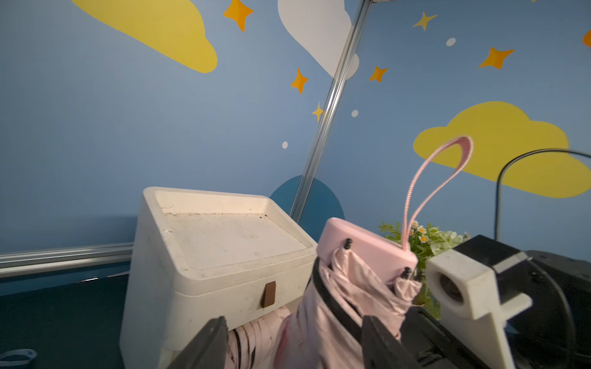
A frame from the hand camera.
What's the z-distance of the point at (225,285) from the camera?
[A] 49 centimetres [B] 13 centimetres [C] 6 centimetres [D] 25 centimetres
D
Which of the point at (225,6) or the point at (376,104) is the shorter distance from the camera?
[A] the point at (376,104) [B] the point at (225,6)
B
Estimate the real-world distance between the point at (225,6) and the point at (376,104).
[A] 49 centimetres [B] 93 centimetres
A
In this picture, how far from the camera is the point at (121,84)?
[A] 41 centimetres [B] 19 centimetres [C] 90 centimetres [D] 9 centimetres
A
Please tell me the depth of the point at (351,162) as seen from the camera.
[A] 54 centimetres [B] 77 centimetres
B
